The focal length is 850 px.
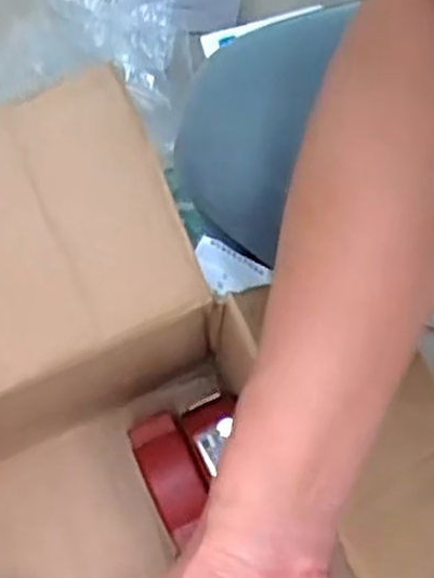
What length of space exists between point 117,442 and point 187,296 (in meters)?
0.28

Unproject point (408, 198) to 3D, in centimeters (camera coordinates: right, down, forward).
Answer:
(7.4, -3.5, 32.8)

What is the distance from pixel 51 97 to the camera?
1.386 feet

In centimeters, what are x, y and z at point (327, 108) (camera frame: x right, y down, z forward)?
(4.7, -7.6, 35.4)

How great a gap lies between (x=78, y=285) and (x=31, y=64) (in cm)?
40.7

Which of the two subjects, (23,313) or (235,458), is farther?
(23,313)

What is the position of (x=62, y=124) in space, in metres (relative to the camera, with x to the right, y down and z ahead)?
(-0.079, -0.084, 0.429)

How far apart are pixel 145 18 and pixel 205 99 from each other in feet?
0.89

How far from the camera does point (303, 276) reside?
0.35 metres

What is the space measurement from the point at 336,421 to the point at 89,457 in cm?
38.3

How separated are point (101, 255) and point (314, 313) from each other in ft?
0.49

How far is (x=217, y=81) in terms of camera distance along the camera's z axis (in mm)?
452

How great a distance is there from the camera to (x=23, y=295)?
17.42 inches

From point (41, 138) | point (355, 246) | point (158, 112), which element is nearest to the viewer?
point (355, 246)

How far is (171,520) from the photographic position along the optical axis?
0.63 metres

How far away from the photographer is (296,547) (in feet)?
1.15

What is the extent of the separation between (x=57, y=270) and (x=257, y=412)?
15.1cm

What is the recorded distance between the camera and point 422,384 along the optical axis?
0.52m

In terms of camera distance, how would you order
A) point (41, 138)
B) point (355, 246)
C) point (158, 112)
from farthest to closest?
point (158, 112)
point (41, 138)
point (355, 246)

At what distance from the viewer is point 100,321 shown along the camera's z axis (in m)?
0.45

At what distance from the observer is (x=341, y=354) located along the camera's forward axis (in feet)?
1.14

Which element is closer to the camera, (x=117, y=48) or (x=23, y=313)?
(x=23, y=313)

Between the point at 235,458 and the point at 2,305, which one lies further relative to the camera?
the point at 2,305
